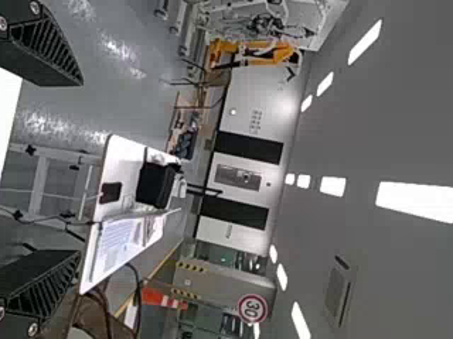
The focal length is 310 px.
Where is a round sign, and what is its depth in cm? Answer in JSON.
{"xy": [251, 304], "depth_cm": 457.7}
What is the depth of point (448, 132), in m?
2.45
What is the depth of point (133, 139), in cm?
324.0
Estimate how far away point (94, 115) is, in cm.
232.8
